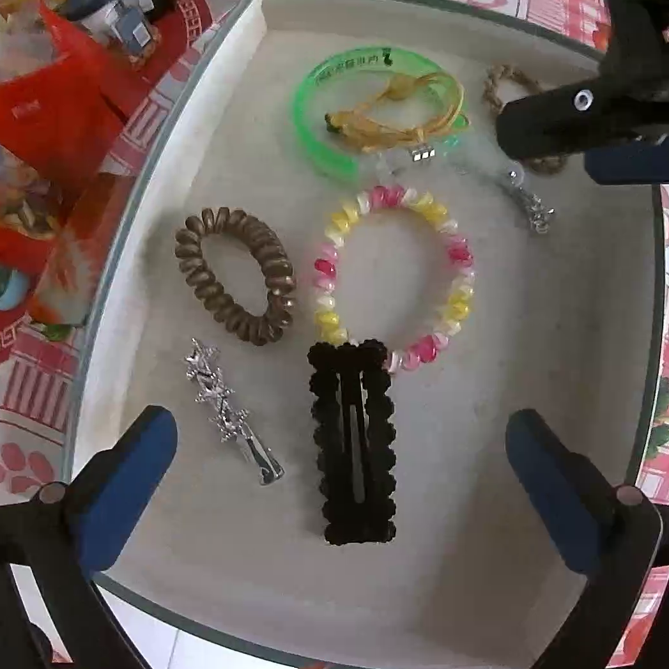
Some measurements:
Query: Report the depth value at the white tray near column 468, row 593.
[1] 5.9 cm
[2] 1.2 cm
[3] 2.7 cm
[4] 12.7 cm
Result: 4
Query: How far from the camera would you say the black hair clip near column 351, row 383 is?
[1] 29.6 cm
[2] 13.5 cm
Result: 2
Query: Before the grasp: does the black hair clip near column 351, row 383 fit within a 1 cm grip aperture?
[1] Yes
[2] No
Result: 2
